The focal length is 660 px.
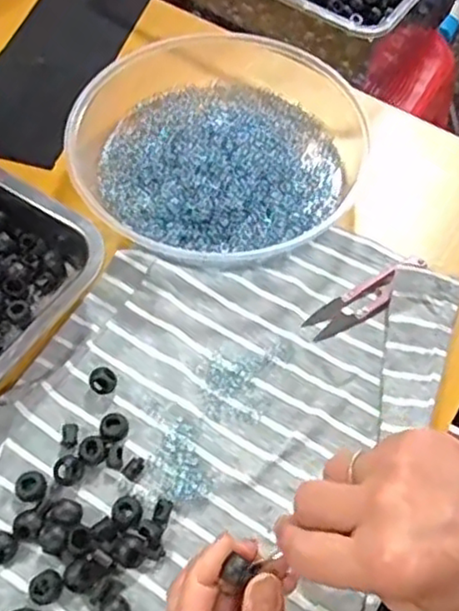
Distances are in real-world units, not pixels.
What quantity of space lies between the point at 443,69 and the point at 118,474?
1.957 feet

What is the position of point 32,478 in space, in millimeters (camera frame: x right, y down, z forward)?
(-116, 102, 398)

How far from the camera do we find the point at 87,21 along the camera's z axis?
624mm

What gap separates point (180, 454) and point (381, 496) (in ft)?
0.53

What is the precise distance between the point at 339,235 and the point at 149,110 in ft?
0.65

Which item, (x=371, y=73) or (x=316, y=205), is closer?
(x=316, y=205)

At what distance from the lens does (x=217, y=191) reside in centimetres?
47.5

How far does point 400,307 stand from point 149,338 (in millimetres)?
175

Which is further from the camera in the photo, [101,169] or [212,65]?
[212,65]

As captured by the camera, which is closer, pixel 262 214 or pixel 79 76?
pixel 262 214

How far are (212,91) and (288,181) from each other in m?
0.13

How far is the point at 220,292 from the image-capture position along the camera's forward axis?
0.47 m

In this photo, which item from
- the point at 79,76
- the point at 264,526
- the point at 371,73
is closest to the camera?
the point at 264,526

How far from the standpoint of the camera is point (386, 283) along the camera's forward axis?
472 mm

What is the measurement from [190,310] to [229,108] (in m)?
0.18

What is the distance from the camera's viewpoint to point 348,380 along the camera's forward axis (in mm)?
439

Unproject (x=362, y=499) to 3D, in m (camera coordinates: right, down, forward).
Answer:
(0.060, 0.087, 0.292)

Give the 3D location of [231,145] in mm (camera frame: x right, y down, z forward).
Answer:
(2, -120, 486)

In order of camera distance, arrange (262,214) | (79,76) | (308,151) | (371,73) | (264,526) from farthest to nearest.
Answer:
(371,73)
(79,76)
(308,151)
(262,214)
(264,526)

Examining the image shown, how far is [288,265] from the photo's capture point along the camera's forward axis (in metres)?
0.48

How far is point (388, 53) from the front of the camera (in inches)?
25.59

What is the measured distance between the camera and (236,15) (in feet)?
2.13

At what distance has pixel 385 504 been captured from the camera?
279 mm
